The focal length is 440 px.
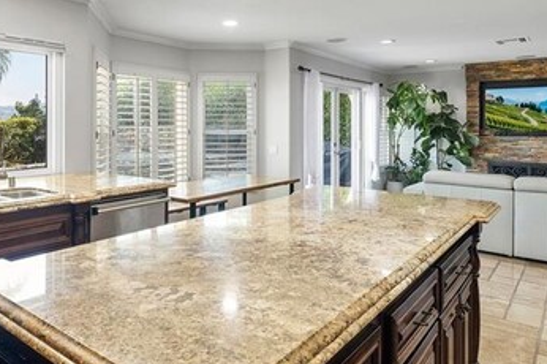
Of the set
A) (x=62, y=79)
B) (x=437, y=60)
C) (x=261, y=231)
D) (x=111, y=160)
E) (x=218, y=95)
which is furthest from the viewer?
(x=437, y=60)

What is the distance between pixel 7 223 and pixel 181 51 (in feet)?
12.8

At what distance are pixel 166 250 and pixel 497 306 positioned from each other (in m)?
3.29

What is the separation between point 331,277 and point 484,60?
26.0 ft

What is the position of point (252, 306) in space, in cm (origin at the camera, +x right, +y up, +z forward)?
(-6, -27, 102)

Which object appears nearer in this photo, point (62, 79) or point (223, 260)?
point (223, 260)

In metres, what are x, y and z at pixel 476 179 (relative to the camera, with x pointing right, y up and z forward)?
(2.06, 0.06, 4.99)

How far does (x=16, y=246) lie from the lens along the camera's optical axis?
2196 millimetres

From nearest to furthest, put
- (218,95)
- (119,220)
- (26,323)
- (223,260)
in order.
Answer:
1. (26,323)
2. (223,260)
3. (119,220)
4. (218,95)

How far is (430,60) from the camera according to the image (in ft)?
26.0

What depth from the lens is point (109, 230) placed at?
8.80ft

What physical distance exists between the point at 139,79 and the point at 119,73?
324mm

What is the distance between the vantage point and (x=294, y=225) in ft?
6.02

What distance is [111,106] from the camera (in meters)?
4.59

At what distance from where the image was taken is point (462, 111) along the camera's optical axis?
28.3ft

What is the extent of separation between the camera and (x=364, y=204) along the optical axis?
232 centimetres

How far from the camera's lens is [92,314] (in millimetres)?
924

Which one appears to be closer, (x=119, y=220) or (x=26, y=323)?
(x=26, y=323)

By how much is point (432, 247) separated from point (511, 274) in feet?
11.7

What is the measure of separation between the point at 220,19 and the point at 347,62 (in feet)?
12.0

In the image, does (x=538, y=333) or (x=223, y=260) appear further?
(x=538, y=333)

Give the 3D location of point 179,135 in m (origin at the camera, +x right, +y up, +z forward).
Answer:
(-1.23, 0.61, 5.57)

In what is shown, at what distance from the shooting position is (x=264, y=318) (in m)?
0.96
